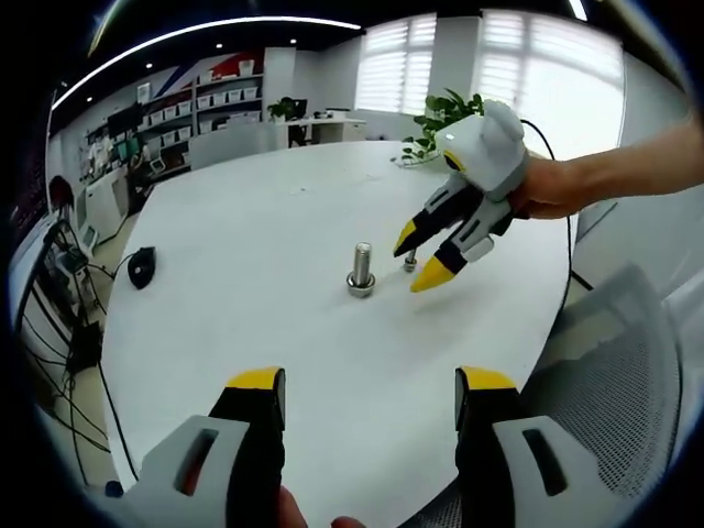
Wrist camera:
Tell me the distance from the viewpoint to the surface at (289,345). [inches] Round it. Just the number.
9
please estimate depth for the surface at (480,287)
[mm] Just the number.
319
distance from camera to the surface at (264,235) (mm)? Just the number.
383
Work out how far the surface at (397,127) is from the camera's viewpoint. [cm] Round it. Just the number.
296
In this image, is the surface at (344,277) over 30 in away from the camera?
no
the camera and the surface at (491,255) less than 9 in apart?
no
